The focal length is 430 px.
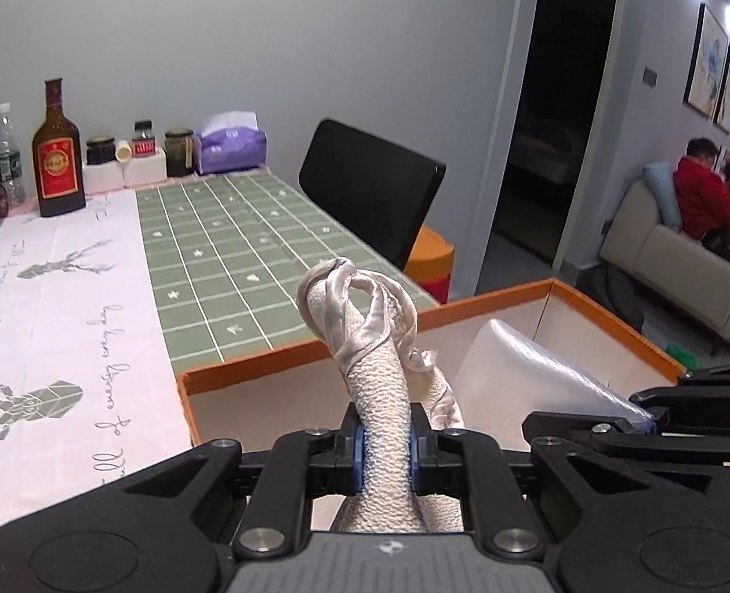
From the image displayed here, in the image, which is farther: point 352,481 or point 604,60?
point 604,60

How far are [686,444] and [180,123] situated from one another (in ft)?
3.292

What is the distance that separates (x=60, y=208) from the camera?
25.32 inches

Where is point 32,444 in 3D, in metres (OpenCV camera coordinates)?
(-0.273, 0.117, 0.259)

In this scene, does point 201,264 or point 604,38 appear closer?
point 201,264

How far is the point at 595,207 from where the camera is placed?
214.3cm

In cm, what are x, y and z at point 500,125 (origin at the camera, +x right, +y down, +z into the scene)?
(45.4, -58.9, 134.9)

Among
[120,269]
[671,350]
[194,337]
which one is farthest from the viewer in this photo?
[671,350]

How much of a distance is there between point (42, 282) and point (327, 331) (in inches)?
20.52

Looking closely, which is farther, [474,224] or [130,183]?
[474,224]

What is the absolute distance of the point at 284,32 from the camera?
0.860m

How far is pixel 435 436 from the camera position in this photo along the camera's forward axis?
0.107m

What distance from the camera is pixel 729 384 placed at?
12.5cm

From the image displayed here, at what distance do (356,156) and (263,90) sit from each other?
35.8cm

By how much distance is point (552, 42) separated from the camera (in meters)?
2.066

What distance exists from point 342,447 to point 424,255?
3.046ft

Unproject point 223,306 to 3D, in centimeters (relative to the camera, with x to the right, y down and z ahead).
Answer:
(-15.6, 1.0, 46.0)

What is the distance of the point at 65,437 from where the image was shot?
27.4cm

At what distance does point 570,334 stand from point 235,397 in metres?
0.268

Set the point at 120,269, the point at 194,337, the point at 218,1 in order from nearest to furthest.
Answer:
1. the point at 194,337
2. the point at 120,269
3. the point at 218,1

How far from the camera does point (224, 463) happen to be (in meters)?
0.085

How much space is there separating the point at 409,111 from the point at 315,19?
0.391 metres

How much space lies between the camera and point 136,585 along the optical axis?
44 millimetres
